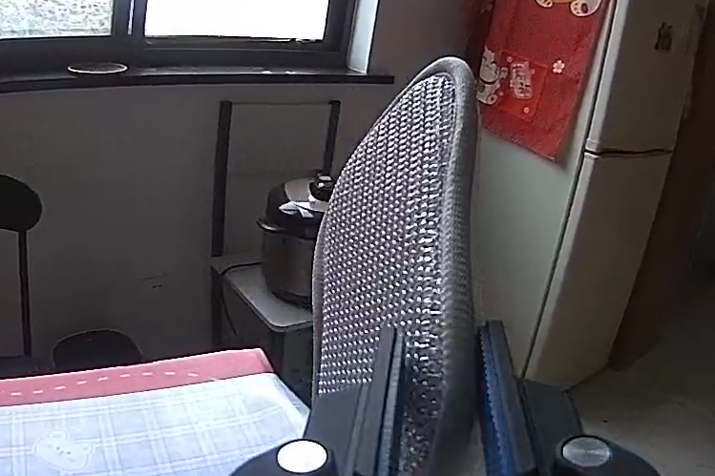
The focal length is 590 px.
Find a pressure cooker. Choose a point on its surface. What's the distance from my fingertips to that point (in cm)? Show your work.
Where the fingertips would meet: at (436, 353), depth ~ 13.1 cm
Pressure cooker: at (296, 205), depth ~ 132.8 cm
Ahead = object depth - fingertip depth = 132.8 - 13.1 = 119.7 cm
Right of the fingertips ~ -32.5 cm
Down from the fingertips ~ -2.3 cm
Total distance = sqrt(ahead**2 + right**2 + down**2) = sqrt(119.7**2 + (-32.5)**2 + (-2.3)**2) = 124.1 cm
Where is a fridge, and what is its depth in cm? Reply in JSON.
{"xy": [557, 231], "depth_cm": 165.7}
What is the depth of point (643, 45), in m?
1.503
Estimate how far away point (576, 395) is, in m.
1.945
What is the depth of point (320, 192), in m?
1.385
